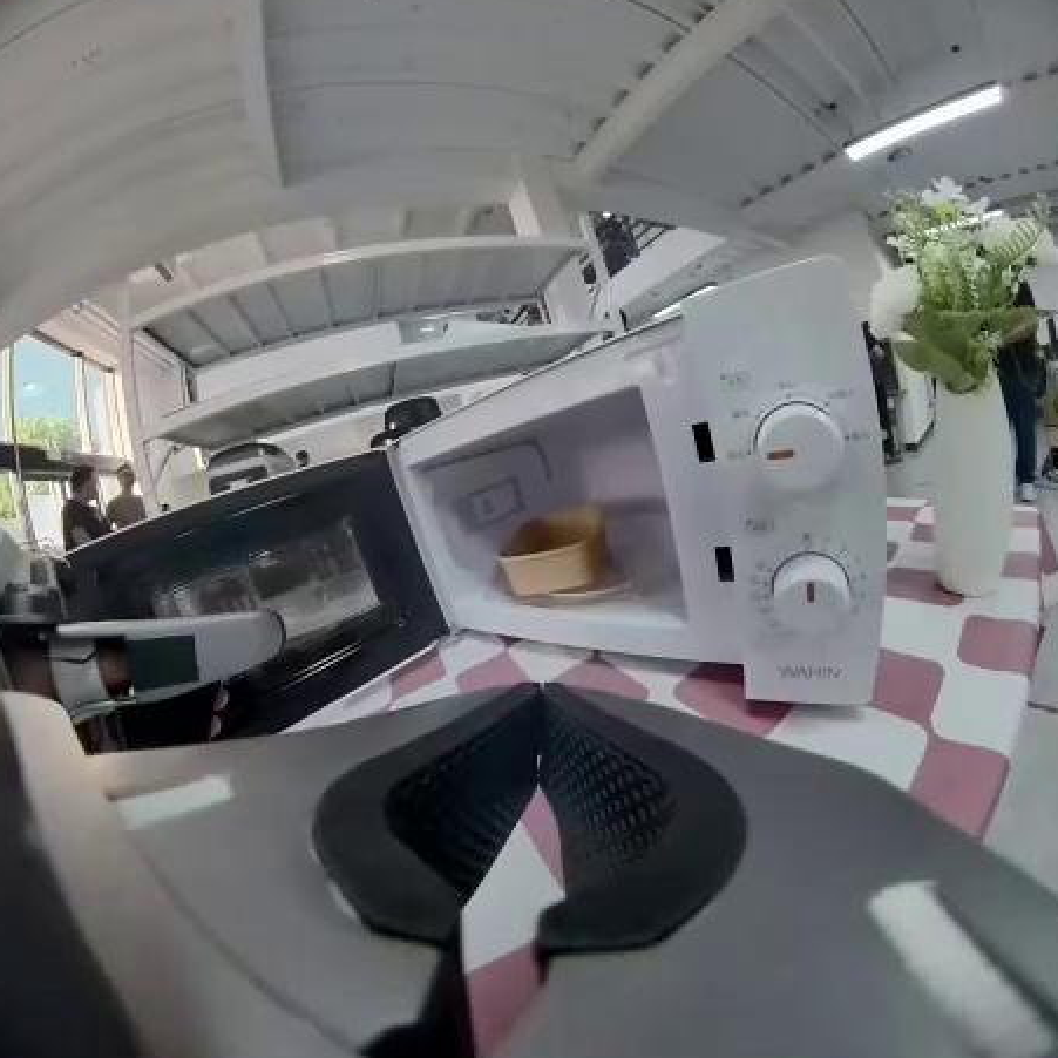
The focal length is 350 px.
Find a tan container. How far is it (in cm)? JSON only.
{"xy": [557, 552], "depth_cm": 33.9}
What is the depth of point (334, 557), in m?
0.344
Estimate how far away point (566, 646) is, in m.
0.351
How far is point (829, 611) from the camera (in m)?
0.140
